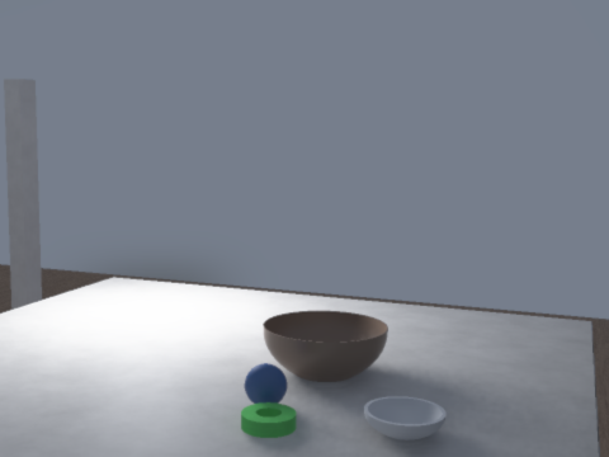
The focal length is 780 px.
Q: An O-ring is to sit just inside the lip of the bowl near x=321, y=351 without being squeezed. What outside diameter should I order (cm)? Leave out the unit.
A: 18
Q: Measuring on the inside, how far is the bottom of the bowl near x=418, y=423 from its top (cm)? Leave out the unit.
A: 3
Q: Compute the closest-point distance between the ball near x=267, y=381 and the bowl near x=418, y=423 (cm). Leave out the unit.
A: 11
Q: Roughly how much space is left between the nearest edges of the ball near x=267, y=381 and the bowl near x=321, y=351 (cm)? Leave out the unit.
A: 5
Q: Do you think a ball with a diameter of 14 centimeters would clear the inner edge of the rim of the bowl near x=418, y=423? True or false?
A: False
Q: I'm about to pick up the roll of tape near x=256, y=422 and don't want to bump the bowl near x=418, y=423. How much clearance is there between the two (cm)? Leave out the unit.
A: 8
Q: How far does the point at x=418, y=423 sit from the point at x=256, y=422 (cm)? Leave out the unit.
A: 20
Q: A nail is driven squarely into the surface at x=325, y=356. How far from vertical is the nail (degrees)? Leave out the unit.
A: 76
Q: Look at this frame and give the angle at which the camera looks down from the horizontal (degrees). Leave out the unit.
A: 8
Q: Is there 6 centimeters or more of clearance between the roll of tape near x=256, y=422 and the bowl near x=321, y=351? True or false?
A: True
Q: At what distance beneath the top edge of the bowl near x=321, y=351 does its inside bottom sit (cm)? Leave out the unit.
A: 7
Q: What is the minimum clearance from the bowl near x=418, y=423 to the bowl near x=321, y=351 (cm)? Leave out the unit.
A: 11
